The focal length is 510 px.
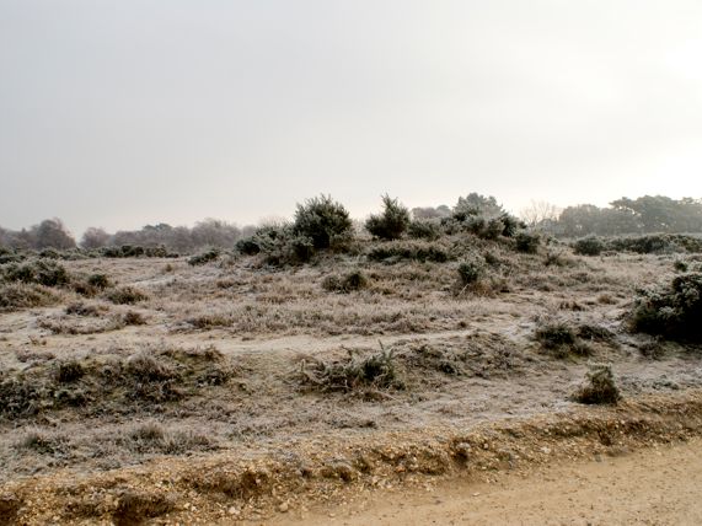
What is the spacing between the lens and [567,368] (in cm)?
821

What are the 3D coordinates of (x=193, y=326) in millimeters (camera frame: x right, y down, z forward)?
(-3189, 1284, 10277)

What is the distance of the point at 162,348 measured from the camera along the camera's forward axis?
7738 millimetres

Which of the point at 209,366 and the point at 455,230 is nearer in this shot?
the point at 209,366

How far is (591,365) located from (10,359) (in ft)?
28.3

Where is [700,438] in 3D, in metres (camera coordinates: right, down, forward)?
(4.36, 2.19, 6.33)

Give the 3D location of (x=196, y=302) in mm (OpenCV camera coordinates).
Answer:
(-3960, 1023, 12966)

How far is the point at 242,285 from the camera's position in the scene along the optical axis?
15.3m

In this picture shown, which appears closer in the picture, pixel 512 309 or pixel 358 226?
pixel 512 309

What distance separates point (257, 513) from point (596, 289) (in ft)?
42.2

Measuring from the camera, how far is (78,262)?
25.3 m

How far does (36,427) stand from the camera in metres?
6.03

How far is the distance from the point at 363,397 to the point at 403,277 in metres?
8.36

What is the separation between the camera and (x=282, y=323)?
10.1 m

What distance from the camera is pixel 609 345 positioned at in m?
9.16

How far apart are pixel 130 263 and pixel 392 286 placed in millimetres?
15605

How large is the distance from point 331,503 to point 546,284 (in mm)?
11713

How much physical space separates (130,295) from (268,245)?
6.08 metres

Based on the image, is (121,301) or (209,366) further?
(121,301)

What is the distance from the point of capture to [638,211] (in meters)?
55.4

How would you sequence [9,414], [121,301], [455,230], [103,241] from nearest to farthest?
1. [9,414]
2. [121,301]
3. [455,230]
4. [103,241]

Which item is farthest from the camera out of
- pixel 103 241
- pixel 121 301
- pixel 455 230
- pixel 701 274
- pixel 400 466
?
pixel 103 241

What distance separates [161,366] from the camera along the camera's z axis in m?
7.23
